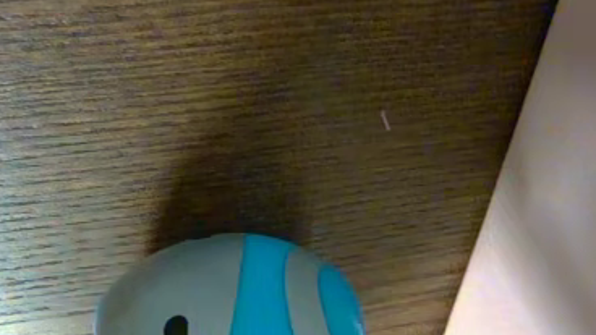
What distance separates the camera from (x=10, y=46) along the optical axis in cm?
7.6

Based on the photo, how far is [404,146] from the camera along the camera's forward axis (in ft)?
0.333

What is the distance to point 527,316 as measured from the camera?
0.098m

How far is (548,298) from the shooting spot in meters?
0.093

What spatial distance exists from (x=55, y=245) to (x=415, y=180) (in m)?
0.071

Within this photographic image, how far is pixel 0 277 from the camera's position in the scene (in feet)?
0.320

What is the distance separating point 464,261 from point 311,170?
46mm

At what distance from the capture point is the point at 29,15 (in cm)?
7.4

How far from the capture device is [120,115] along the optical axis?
0.086 metres

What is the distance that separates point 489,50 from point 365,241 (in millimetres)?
44

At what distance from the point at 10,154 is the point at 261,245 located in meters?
0.046

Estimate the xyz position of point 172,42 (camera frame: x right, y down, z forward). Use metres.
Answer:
(-0.020, -0.019, 0.082)

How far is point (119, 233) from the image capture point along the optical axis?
3.87 inches

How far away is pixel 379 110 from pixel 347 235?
28 mm

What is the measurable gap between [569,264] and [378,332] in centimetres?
5.5

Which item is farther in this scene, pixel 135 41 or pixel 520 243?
pixel 520 243

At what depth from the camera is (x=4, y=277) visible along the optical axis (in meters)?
0.098

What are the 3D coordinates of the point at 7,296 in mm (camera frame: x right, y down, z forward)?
(-60, 26, 100)

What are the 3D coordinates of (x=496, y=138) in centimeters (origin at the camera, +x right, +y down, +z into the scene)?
(3.7, -0.5, 10.5)

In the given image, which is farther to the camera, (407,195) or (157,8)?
(407,195)
